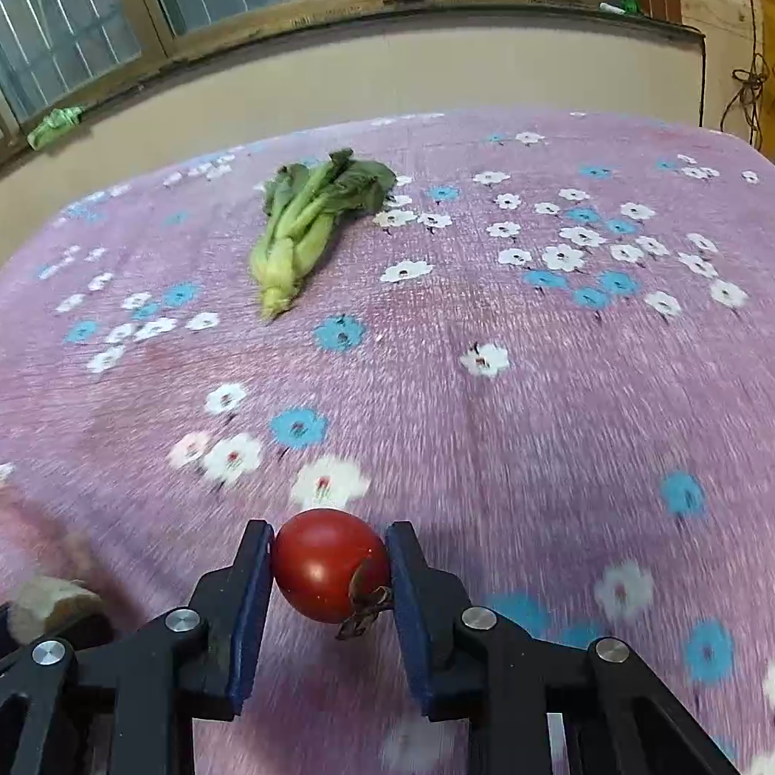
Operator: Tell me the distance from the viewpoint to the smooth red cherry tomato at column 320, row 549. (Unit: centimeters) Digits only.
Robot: 10.9
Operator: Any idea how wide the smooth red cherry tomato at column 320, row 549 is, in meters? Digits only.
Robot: 0.028
